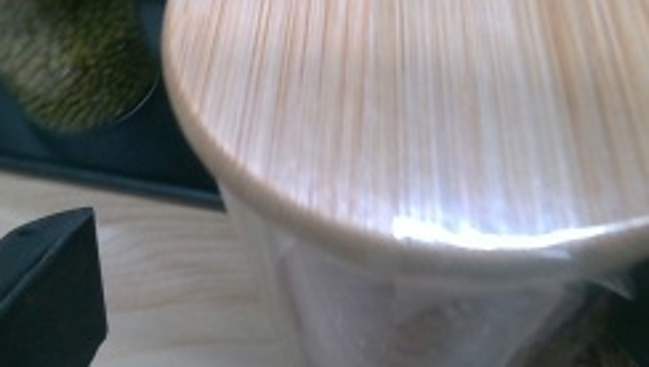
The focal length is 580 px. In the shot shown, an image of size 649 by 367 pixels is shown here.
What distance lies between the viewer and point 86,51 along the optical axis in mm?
206

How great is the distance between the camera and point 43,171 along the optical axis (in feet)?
0.741

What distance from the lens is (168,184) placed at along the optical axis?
218 mm

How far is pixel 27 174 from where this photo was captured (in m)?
0.229

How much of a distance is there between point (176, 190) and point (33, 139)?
0.068m

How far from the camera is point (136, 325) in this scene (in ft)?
0.649

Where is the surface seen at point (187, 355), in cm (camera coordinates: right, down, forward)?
(-4.6, 5.8, 19.3)

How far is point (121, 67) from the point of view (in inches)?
8.77

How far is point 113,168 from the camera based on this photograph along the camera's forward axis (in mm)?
221

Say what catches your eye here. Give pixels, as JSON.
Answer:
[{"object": "round wooden lid", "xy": [477, 136]}]

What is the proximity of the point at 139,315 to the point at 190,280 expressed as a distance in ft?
0.069

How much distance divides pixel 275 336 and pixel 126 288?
0.187 ft

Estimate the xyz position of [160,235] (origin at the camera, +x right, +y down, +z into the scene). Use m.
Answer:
(-0.062, 0.020, 0.215)

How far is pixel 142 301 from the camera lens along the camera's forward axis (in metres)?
0.202
